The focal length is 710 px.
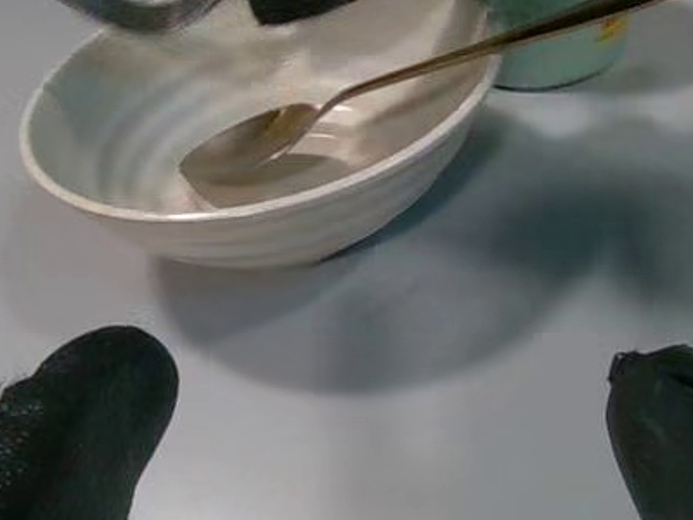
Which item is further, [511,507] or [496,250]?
[496,250]

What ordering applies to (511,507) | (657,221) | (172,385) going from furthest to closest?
(657,221)
(511,507)
(172,385)

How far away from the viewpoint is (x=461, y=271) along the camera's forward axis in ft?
0.802

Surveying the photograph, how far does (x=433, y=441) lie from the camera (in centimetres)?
20.0

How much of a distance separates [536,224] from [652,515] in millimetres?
174

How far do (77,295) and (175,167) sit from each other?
0.065 m

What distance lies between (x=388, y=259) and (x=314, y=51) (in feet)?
0.312

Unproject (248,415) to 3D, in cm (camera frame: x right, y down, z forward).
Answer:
(-3.1, 4.9, 21.9)

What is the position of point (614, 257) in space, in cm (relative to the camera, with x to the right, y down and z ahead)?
(8.9, 0.0, 23.6)

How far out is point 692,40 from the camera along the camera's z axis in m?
0.313

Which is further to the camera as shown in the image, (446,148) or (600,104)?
(600,104)

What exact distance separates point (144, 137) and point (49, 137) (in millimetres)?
44

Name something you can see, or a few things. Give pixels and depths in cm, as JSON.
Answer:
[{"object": "white bowl", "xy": [139, 141], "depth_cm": 28.5}]

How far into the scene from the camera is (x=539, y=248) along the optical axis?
0.245 metres

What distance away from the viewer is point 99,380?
0.079 metres

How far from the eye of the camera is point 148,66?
290mm

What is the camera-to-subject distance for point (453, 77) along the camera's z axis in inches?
9.26

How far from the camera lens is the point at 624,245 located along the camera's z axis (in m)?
0.239
